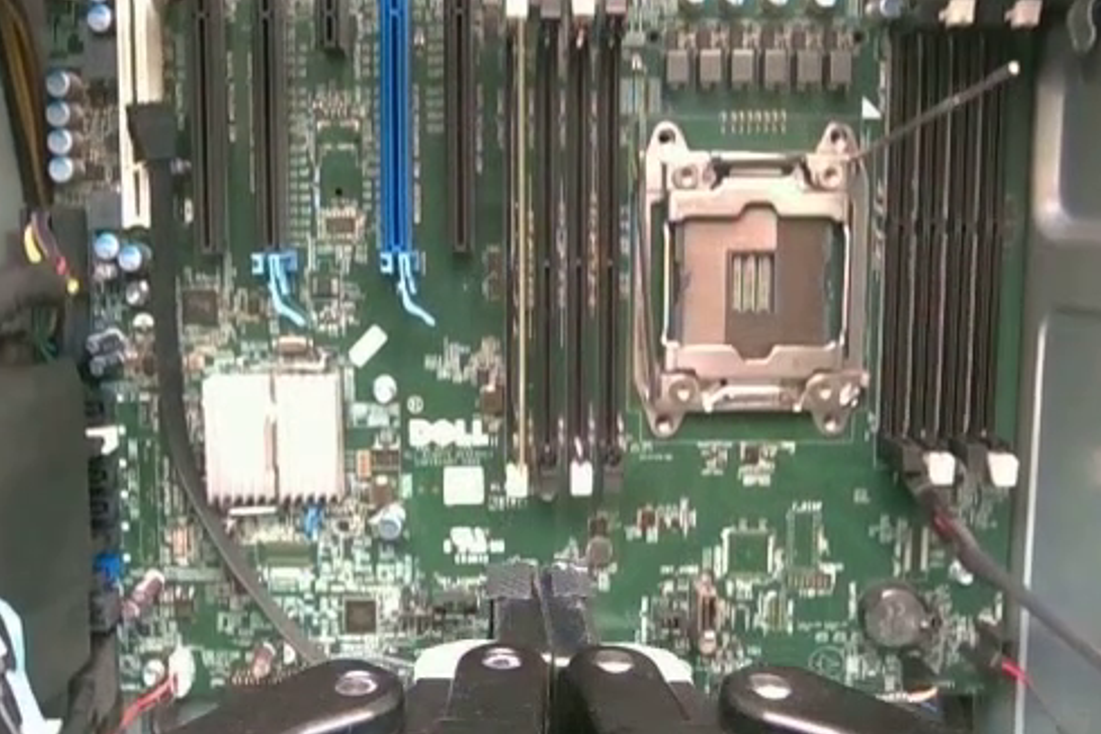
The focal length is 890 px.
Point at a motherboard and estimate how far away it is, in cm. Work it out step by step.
Pixel: (435, 422)
Opposite edges: (93, 237), (1021, 237)
Size in the image = 1021 − 93 = 928 px
Physical size ≈ 30.5 cm
Depth = focal length × physical size / size in the image = 890 × 30.5 / 928 = 29.3 cm
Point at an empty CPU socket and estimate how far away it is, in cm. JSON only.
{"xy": [750, 278], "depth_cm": 29.1}
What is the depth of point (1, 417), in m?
0.23
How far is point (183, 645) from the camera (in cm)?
30.7
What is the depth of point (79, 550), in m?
0.27
